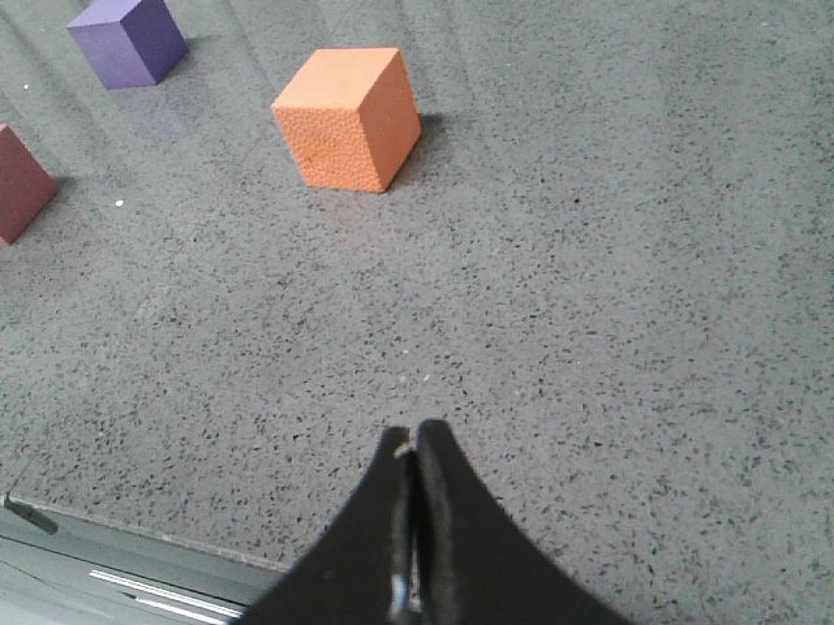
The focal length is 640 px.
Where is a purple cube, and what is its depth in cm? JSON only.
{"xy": [132, 42], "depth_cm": 54.3}
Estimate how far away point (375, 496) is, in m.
0.087
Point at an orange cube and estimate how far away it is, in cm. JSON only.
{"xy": [345, 113], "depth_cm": 35.6}
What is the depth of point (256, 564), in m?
0.256
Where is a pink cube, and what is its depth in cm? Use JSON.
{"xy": [28, 188], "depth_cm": 45.6}
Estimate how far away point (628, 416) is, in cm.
25.9
